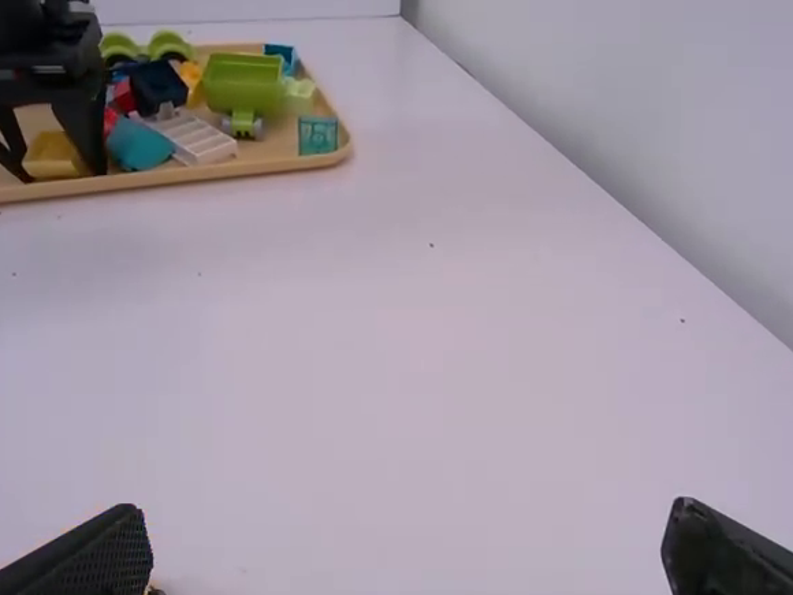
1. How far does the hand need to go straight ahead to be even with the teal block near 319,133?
40.6 cm
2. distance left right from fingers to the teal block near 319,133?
Left by 7.1 cm
